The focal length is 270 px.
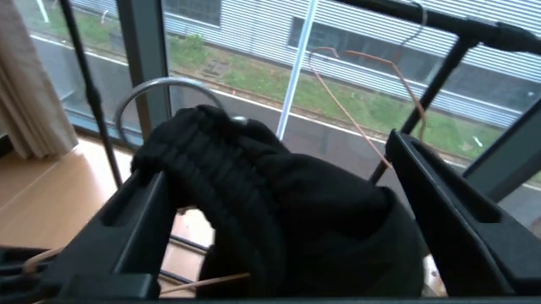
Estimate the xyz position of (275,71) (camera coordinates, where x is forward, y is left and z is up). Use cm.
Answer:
(98.5, -1.9, 28.4)

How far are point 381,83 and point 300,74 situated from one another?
27.7 cm

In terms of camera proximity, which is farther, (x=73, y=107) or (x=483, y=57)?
(x=73, y=107)

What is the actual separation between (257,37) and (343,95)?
363 mm

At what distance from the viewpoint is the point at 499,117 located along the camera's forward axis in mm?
891

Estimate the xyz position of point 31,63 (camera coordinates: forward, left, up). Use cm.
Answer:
(95.1, 85.2, 30.5)

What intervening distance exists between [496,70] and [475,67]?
2.23 inches

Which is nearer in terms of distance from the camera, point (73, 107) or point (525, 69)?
point (525, 69)

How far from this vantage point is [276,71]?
98.4cm

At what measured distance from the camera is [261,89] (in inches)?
41.29

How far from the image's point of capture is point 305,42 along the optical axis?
0.88m

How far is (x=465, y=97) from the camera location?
2.878 ft

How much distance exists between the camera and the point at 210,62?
1036mm

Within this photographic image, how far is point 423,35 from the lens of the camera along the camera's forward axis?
804 mm

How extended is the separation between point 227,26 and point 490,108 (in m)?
0.90

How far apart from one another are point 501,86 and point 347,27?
50.7 centimetres

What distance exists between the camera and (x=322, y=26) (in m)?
0.84

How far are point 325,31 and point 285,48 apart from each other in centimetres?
13.8

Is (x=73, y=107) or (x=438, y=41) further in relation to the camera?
(x=73, y=107)

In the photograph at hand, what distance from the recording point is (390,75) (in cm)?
90.3

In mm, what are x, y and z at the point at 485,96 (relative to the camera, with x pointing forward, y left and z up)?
(857, -683, 168)
